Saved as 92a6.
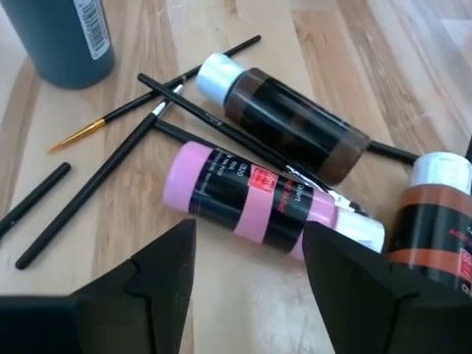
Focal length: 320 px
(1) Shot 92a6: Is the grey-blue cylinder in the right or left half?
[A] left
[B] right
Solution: A
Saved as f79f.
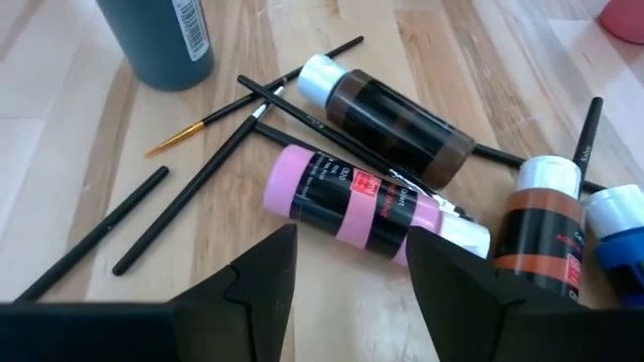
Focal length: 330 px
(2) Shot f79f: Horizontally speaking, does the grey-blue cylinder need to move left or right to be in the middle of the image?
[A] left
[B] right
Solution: B
